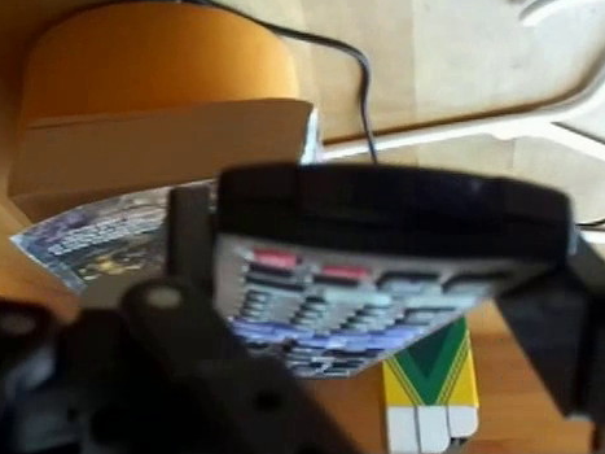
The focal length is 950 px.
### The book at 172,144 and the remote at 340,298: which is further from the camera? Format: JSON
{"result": "book"}

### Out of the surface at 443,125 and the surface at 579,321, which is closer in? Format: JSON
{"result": "surface at 579,321"}

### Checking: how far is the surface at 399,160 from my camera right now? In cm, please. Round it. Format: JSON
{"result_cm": 49}

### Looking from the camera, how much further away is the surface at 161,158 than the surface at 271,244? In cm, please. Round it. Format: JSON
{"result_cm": 20}

